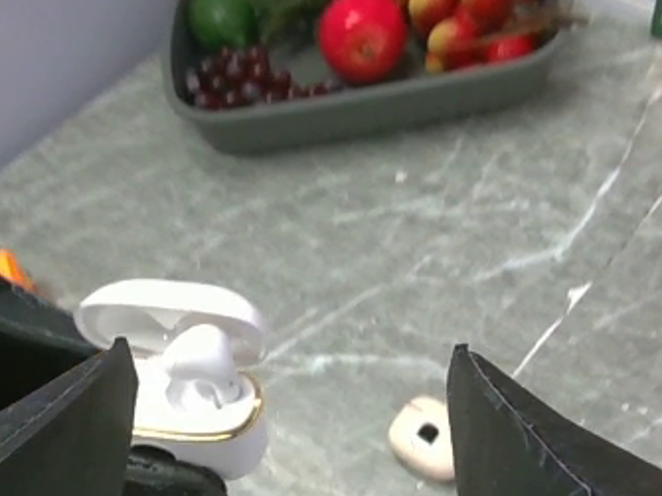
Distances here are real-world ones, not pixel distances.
I want to know how far the spot at [390, 392] is from the spot at [214, 97].
Answer: ~12.1 inches
depth of the spot at [423, 216]
Answer: ~24.5 inches
Distance of the spot at [22, 230] relative to the spot at [423, 216]?
Answer: ~14.1 inches
please estimate depth for the spot at [234, 421]
Answer: ~7.6 inches
